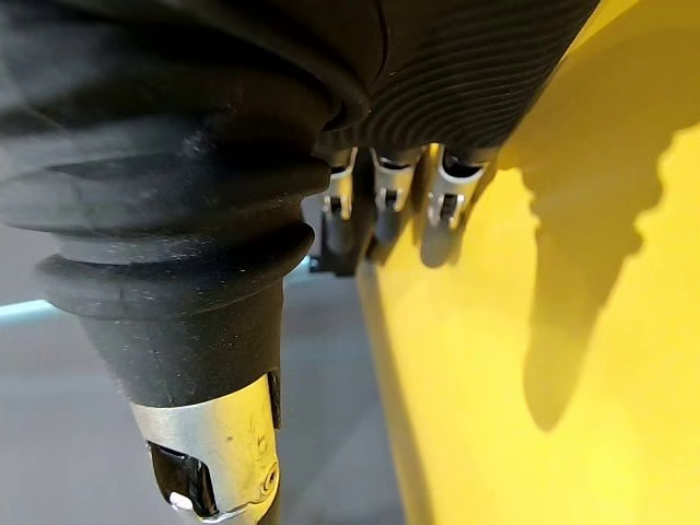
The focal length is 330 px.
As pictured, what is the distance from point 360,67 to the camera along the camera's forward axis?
0.189 ft

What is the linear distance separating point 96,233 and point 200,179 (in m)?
0.018

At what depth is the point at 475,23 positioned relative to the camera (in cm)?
5.7

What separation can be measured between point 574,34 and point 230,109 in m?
0.067

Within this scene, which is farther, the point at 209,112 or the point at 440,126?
the point at 440,126

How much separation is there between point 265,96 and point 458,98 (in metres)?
0.049

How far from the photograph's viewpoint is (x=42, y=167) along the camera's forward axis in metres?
0.044

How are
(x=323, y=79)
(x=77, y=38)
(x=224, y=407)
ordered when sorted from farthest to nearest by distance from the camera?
(x=224, y=407) > (x=323, y=79) > (x=77, y=38)

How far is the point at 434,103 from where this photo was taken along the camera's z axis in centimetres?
7.7

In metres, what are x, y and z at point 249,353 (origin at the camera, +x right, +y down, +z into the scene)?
(-0.020, 0.018, 0.074)

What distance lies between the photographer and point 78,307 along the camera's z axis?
0.056m

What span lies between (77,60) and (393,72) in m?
0.053

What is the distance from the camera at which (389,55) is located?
0.198 ft

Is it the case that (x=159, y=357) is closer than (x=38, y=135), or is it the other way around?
(x=38, y=135)

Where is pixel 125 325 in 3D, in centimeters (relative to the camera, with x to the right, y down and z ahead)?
(-3.9, 0.9, 6.0)

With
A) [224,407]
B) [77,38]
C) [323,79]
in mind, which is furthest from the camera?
[224,407]

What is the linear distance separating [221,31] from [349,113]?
3.1 centimetres

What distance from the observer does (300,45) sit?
1.82 inches

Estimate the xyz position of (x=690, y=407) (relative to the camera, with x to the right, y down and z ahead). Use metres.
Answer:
(0.116, 0.044, 0.106)

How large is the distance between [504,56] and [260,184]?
0.054m

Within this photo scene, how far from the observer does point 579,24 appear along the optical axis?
60 millimetres

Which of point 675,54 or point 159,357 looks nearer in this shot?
point 159,357

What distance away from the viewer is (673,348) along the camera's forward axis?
0.110m
